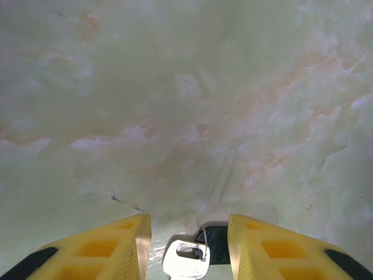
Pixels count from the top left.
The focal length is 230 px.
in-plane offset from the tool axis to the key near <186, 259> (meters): left: 0.001, then down: 0.046
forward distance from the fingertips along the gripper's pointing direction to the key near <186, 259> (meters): 0.008
